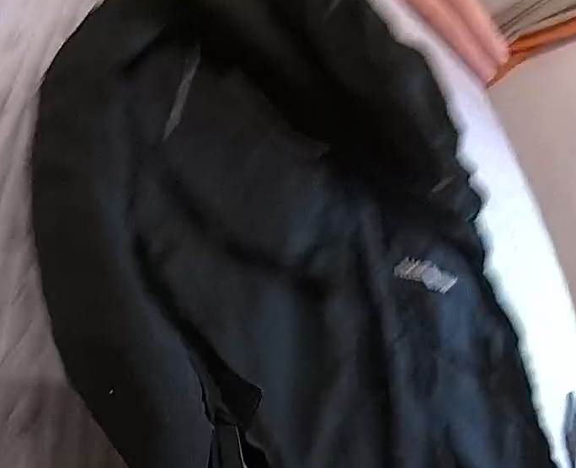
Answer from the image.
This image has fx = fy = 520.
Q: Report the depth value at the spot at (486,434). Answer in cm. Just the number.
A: 42
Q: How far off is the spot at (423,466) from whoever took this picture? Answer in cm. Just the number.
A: 32
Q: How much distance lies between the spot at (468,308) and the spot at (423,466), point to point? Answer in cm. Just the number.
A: 21
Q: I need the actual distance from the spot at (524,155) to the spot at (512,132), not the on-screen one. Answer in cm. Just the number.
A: 14
